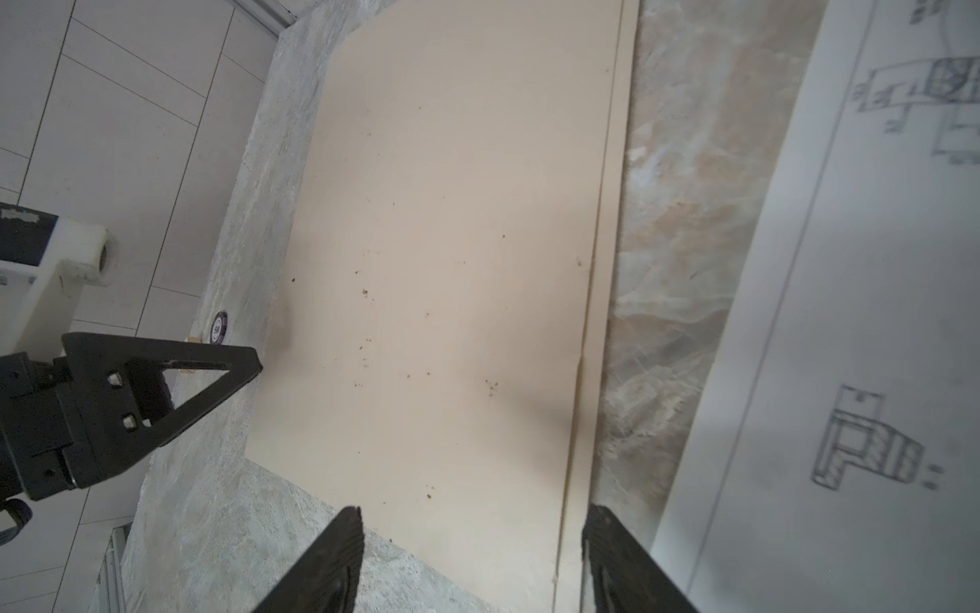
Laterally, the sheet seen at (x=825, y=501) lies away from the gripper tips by 9 centimetres to the right.
